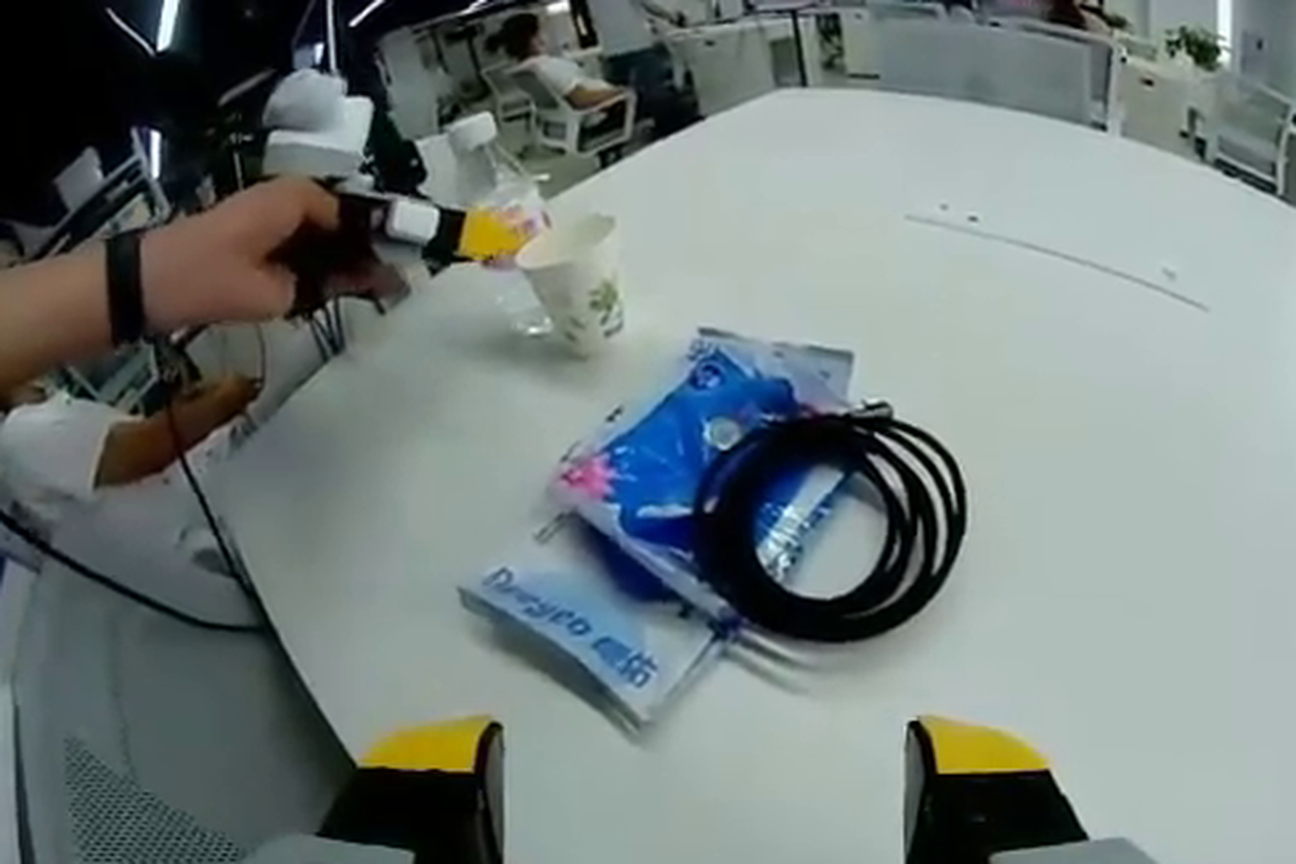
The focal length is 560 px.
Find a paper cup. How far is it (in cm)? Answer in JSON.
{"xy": [571, 269], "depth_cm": 31.6}
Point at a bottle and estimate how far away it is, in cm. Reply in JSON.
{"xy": [494, 186], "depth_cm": 32.1}
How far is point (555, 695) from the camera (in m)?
0.222
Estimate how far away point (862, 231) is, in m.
0.434
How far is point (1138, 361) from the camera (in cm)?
27.5
